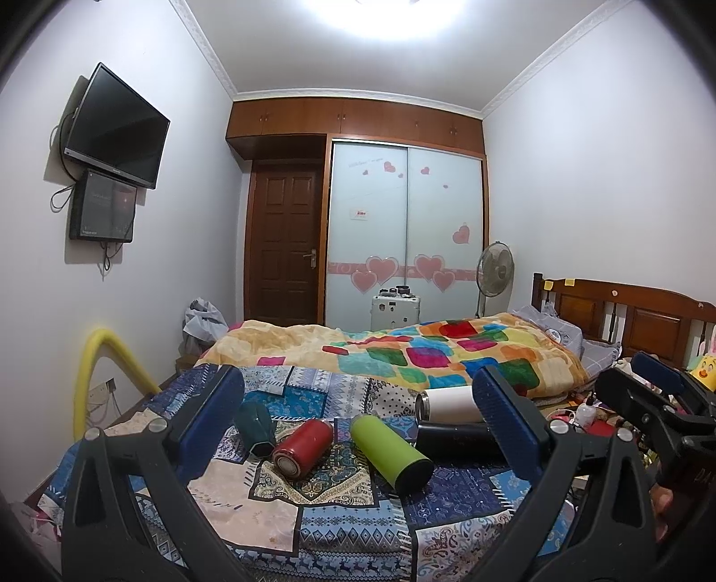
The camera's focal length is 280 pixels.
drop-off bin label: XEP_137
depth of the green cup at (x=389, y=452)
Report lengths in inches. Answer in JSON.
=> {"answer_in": 13.5}
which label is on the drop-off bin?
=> The drop-off bin label is XEP_137.
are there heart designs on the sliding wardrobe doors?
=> Yes, the doors have pink hearts on them.
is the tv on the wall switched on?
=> No, screen is dark
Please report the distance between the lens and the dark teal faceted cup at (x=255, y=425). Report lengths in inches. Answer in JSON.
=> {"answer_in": 15.5}
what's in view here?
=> A bed with a patchwork cover and several cups or bottles on it, a colorful blanket, a wall TV, a wardrobe, a brown door, a fan, a silver-white case and a yellow curved tube.
